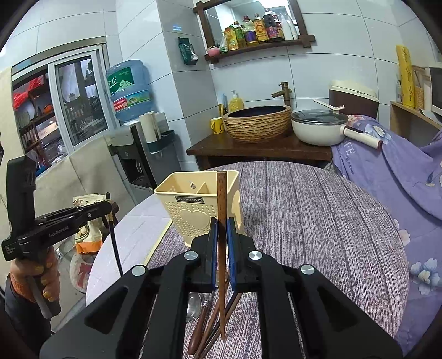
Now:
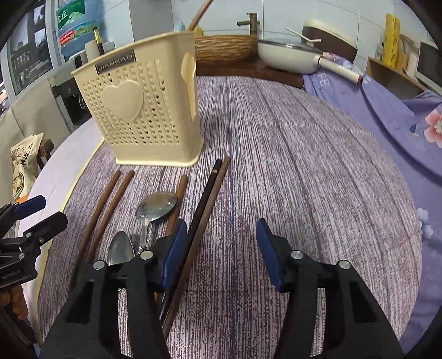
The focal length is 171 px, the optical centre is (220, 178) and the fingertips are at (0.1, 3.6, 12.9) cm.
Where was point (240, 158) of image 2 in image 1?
[269, 250]
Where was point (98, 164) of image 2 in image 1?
[170, 242]
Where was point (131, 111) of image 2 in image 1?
[201, 225]
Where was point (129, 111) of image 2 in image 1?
[199, 224]
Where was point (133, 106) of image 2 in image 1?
[202, 223]
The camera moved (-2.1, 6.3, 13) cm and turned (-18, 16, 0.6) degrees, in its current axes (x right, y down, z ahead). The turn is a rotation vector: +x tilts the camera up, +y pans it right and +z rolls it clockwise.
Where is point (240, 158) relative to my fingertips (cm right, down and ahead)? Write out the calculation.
Same point in image 1: (269, 250)
Lens distortion: too large to triangulate
Depth ≈ 21.5 cm
Right of the camera = (x − centre x) × depth ÷ focal length = (240 − 220) × 21.5 ÷ 171 = 2.5 cm
Down from the camera = (y − centre y) × depth ÷ focal length = (158 − 178) × 21.5 ÷ 171 = -2.5 cm
Offset = (right, down, depth) − fingertips = (2.5, -2.5, 21.5) − (0.1, 3.6, 12.9) = (2.4, -6.1, 8.6) cm
Between the fingers? no
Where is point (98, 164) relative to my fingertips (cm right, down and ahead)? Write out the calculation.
Same point in image 1: (170, 242)
Lens distortion: too large to triangulate
Depth ≈ 22.7 cm
Right of the camera ≈ -20.1 cm
Down from the camera ≈ -2.3 cm
Offset = (right, down, depth) − fingertips = (-20.1, -2.3, 22.7) − (0.1, 3.6, 12.9) = (-20.2, -5.9, 9.8) cm
Between the fingers? no
